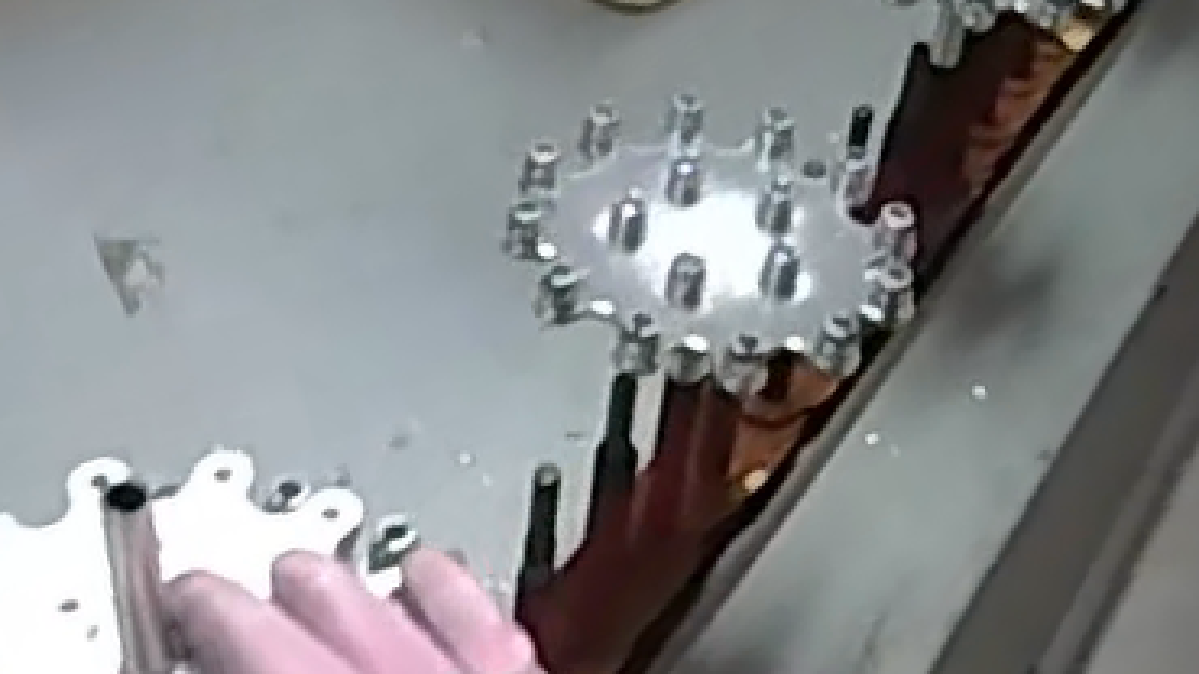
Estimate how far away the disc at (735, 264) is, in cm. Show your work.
Opposite edges: (504, 246), (917, 246)
Physical size ≈ 15.1 cm
Apparent size = 917 - 504 = 413 px
Focal length ≈ 1900 px
Depth = focal length * physical size / apparent size = 1900 * 15.1 / 413 = 69.5 cm
